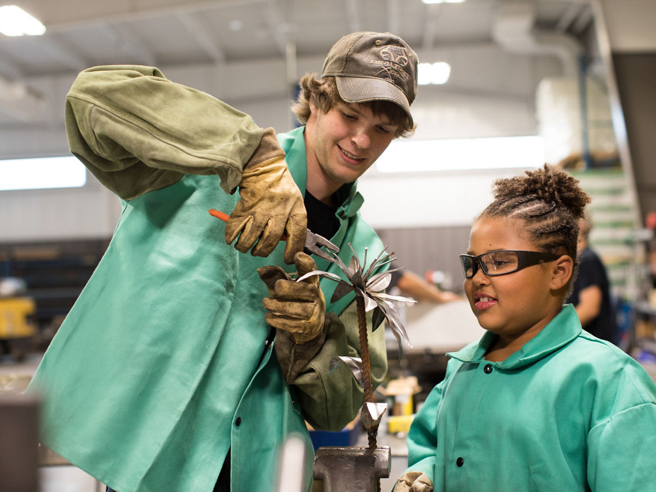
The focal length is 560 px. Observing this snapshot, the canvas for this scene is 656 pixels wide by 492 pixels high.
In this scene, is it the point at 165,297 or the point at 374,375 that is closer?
the point at 165,297

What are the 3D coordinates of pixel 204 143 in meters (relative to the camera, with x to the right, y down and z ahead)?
(-0.22, -0.18, 1.01)

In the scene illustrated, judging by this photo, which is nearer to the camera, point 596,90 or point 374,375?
point 374,375

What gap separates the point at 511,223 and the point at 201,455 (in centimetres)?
76

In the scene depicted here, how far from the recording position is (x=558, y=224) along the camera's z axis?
1.12 meters

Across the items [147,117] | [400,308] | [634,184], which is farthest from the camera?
[634,184]

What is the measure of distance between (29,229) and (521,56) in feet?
31.4

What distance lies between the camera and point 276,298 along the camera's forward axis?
1.07m

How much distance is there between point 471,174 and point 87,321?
975cm

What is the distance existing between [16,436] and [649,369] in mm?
8021

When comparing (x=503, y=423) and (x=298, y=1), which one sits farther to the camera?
(x=298, y=1)

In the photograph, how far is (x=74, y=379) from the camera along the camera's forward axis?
109 centimetres

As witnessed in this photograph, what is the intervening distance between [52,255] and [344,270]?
418 inches

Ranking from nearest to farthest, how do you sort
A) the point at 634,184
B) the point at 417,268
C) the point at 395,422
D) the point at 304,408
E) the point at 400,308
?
the point at 304,408 → the point at 395,422 → the point at 400,308 → the point at 634,184 → the point at 417,268

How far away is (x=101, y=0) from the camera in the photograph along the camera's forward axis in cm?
558

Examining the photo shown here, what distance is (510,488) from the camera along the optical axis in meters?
1.01

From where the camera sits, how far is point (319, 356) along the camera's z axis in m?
1.18

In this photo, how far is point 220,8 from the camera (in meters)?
8.46

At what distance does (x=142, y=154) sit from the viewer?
0.99 metres

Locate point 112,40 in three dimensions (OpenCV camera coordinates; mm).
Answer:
(-3567, -3403, 9409)

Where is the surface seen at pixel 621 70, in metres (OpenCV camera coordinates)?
(4.38, -2.61, 8.34)

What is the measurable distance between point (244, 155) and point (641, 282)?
7848mm

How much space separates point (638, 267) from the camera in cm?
762
